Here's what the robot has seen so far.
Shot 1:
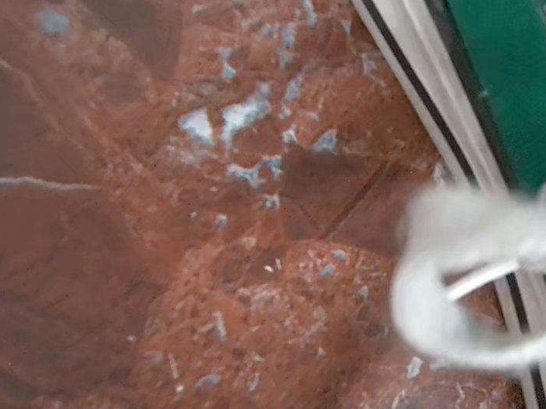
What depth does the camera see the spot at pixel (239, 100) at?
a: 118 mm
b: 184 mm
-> a: 118 mm
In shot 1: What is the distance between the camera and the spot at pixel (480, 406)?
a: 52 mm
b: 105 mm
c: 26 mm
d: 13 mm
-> b: 105 mm
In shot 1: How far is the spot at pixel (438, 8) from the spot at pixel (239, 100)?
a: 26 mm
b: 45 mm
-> b: 45 mm
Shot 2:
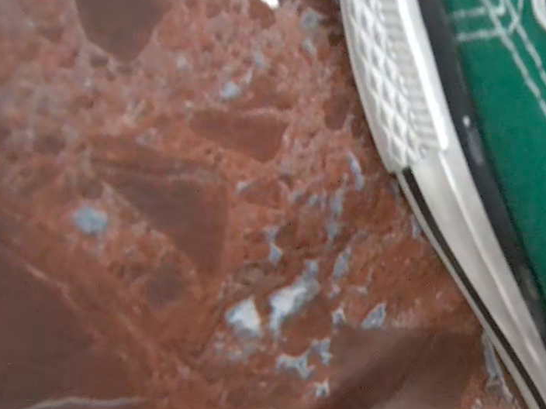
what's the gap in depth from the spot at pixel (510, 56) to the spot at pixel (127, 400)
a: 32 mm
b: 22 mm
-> b: 22 mm
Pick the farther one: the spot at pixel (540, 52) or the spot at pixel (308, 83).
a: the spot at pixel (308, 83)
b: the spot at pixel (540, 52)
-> a: the spot at pixel (308, 83)
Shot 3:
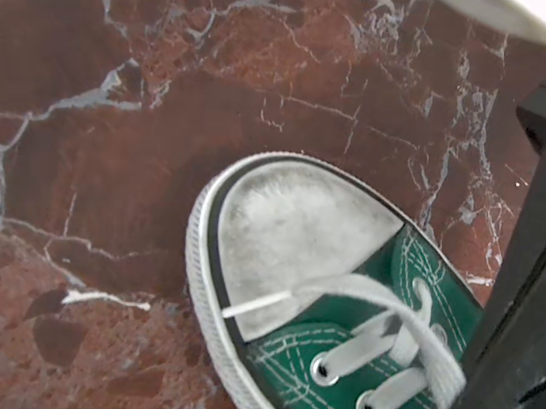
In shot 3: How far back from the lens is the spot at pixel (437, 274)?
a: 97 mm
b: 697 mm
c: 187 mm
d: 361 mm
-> c: 187 mm
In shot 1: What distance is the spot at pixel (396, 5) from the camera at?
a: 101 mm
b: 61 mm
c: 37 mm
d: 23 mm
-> a: 101 mm
